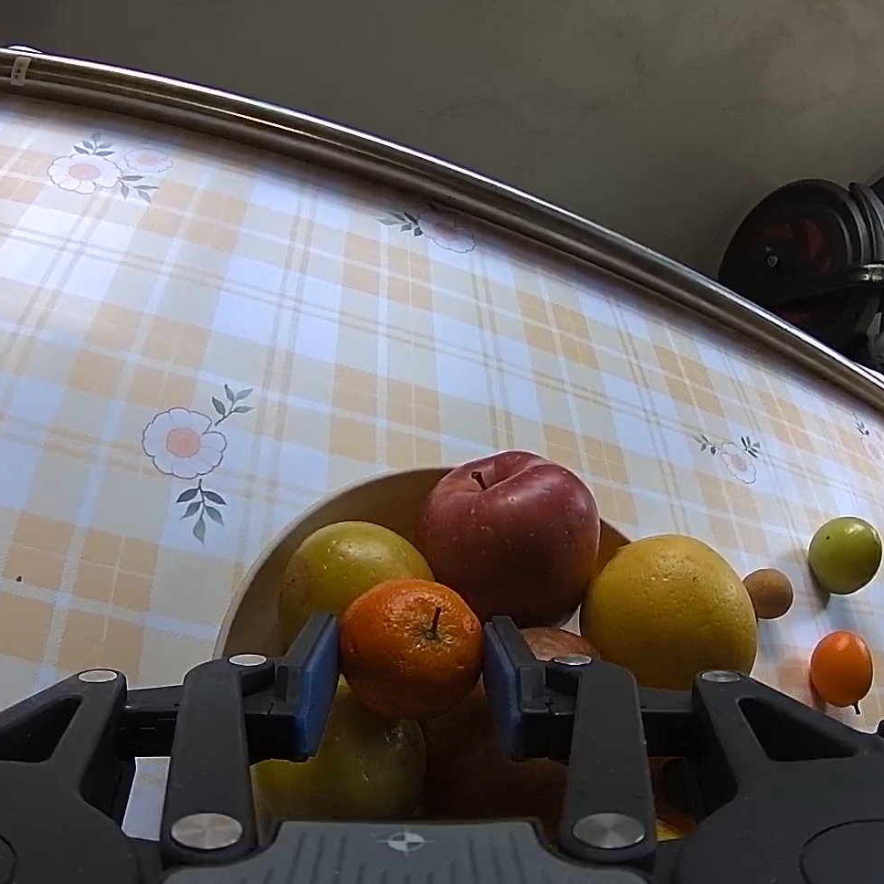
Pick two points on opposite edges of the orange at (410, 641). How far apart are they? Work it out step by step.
Real size ≈ 2.9 cm
Endpoints: (410, 579), (410, 719)
Size in the image = 719 - 579 = 140 px
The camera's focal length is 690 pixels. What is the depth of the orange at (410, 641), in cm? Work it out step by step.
Distance from the camera = focal length × real size / size in the image = 690 × 2.9 / 140 = 14.3 cm
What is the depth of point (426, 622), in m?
0.133
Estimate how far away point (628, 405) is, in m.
0.372
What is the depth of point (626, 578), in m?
0.197
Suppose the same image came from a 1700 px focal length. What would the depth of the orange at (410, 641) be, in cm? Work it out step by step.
Distance from the camera = focal length × real size / size in the image = 1700 × 2.9 / 140 = 35.2 cm
